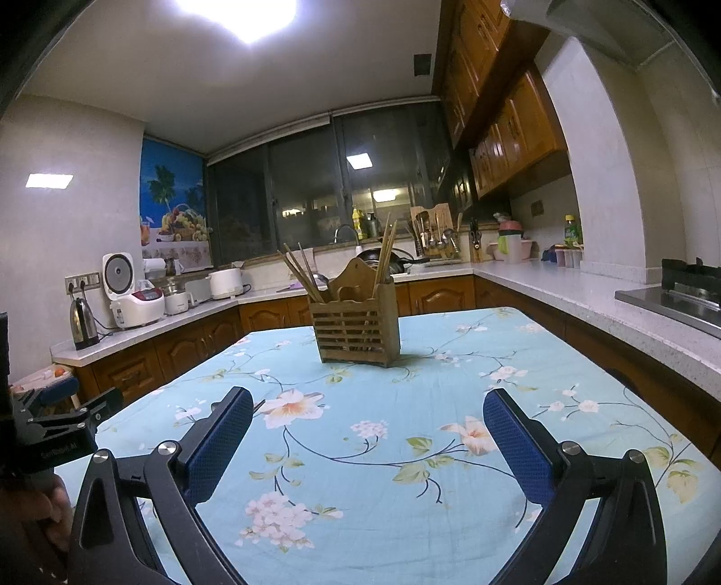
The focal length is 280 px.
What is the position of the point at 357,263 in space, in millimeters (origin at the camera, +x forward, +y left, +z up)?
(488, 12, 80)

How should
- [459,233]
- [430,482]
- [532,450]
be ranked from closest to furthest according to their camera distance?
1. [532,450]
2. [430,482]
3. [459,233]

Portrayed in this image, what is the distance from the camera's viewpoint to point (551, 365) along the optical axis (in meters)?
0.31

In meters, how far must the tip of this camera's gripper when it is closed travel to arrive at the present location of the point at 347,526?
0.12

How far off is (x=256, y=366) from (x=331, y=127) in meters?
2.04

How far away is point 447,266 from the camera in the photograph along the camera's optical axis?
1532 millimetres

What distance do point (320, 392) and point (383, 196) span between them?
180.0 centimetres

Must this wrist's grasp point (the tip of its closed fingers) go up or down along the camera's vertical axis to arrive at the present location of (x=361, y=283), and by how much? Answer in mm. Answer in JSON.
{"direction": "up", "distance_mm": 80}

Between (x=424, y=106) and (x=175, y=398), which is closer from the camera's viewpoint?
(x=175, y=398)

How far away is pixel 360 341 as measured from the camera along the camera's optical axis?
446 millimetres

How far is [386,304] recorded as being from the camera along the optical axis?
423 mm

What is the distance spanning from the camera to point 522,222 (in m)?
1.58

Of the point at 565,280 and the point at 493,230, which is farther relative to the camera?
the point at 493,230

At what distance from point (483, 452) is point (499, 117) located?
1.44 metres

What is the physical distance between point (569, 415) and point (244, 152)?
2.59 metres

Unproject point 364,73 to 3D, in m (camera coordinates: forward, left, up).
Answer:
(1.363, -0.002, 1.580)

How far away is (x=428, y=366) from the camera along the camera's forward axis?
402 millimetres

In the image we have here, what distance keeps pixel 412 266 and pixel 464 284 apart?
359 mm

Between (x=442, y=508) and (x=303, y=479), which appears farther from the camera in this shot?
(x=303, y=479)

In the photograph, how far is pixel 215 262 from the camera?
2.13 metres

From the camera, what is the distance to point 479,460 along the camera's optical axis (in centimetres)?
19.3

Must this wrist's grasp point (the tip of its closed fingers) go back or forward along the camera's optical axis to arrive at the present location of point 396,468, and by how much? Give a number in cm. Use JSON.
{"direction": "forward", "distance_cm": 7.7}

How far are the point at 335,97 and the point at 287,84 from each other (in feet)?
1.34

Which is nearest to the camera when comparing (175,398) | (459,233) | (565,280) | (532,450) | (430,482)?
(532,450)

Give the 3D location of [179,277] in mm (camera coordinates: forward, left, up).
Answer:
(1580, 1258, 208)

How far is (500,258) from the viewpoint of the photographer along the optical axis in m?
1.50

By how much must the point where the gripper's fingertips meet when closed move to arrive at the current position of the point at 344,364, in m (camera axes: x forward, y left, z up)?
(0.330, 0.033, -0.058)
